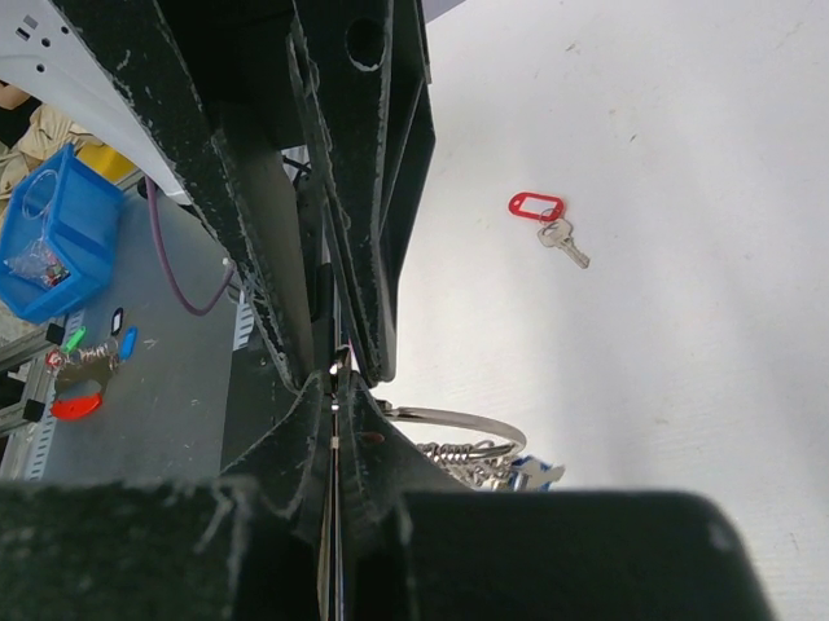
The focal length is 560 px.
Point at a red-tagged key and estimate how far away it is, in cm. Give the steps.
Pixel: (533, 206)
Endpoints: (509, 201), (562, 212)
Apparent size = √((562 − 509)² + (212 − 201)²) = 54 px
Real size ≈ 4.6 cm
Distance from the camera = focal length × real size / apparent size = 560 × 4.6 / 54 = 47.7 cm
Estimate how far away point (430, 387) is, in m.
0.448
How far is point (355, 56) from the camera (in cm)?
11.2
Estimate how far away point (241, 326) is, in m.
0.616
